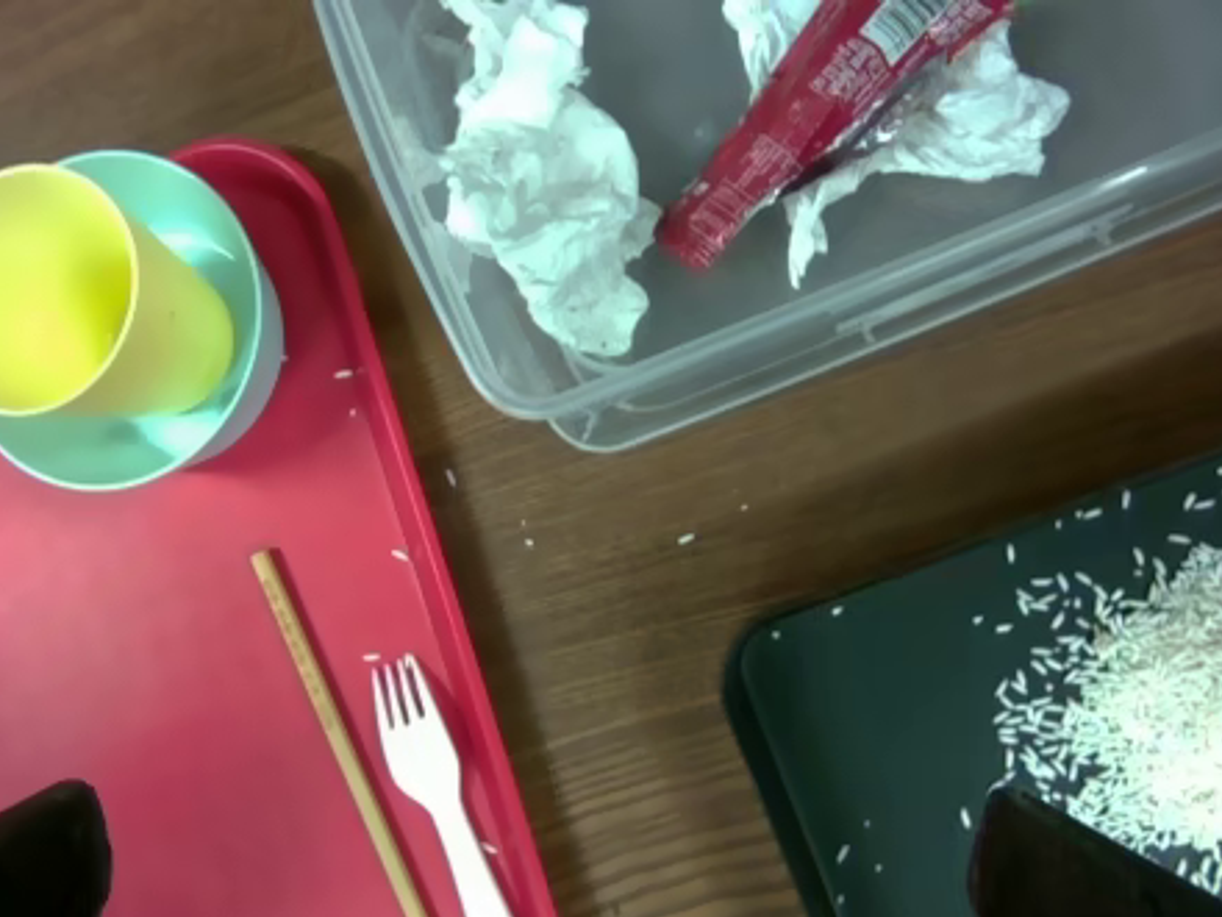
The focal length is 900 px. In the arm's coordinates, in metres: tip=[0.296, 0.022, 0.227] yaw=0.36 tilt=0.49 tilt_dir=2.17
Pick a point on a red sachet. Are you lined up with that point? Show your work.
Red sachet: at (826, 112)
Spot straight below the gripper: (624, 626)
Error right in the image ≈ 0.067 m
Error up in the image ≈ 0.169 m
Image right, in the arm's axes = (cos(yaw), sin(yaw)) = (cos(0.36), sin(0.36)) = (0.936, 0.352)
Image up, in the arm's axes = (-sin(yaw), cos(yaw)) = (-0.352, 0.936)
Move = error right × image right + error up × image up = 0.067 × (0.936, 0.352) + 0.169 × (-0.352, 0.936) = (0.003, 0.182) m
New position = tip + move = (0.296, 0.022) + (0.003, 0.182) = (0.299, 0.204) m
Distance to move = √(0.003² + 0.182²) = 0.182 m
Lined up (within 0.02 m)? 0.182 ≥ 0.02, so no
